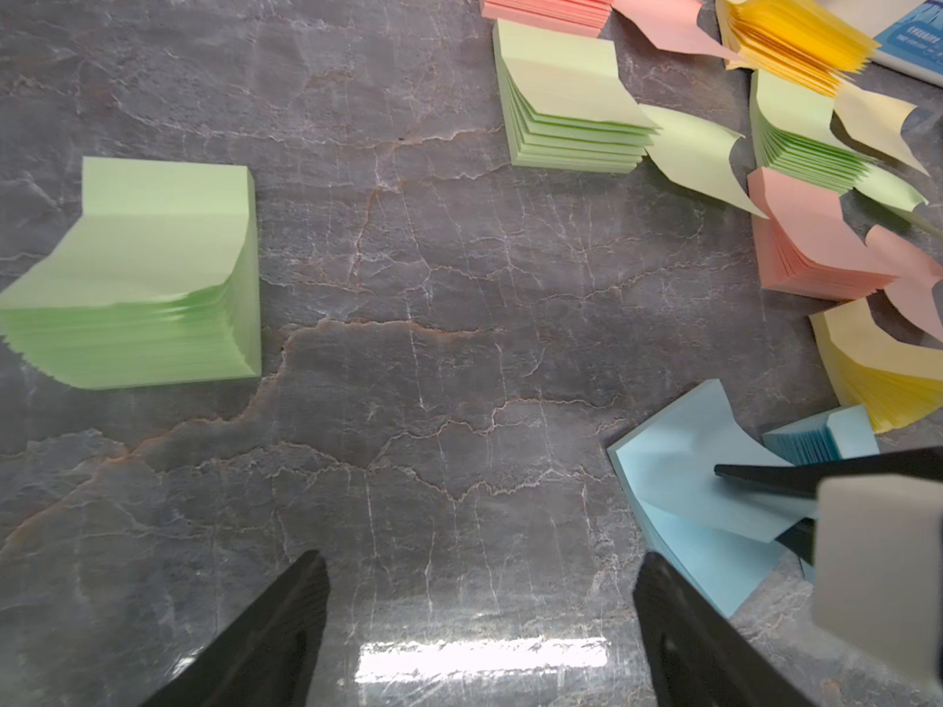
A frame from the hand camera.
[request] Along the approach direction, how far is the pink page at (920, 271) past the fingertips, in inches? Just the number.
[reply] 9.0
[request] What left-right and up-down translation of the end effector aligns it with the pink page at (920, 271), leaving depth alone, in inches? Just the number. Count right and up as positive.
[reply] +13.3, +0.2
